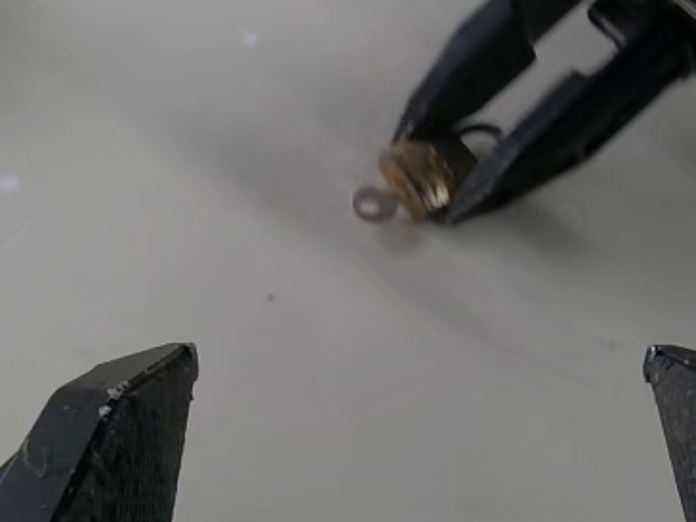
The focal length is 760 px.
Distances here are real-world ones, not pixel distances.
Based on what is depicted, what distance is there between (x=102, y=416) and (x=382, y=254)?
134 mm

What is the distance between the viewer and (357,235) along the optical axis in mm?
203

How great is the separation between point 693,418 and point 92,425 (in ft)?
0.22

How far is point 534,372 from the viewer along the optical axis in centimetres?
18.1

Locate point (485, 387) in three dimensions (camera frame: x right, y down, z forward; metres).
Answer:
(0.032, 0.030, 0.177)

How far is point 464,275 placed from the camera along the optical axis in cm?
19.8

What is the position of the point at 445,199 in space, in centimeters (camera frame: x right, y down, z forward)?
(2.7, -1.7, 20.9)

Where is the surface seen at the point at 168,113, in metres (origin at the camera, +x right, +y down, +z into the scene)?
(-0.053, -0.043, 0.225)

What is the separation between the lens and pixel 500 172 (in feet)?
0.66

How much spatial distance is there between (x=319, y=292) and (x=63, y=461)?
12.7cm

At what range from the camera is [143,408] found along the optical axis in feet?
0.26

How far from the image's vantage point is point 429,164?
21.3 cm

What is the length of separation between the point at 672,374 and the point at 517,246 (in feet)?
0.37

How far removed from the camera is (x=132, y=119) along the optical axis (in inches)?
8.74

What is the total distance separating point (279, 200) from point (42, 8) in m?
0.12

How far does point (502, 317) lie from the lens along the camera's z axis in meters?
0.19

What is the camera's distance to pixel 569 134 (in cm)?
19.7
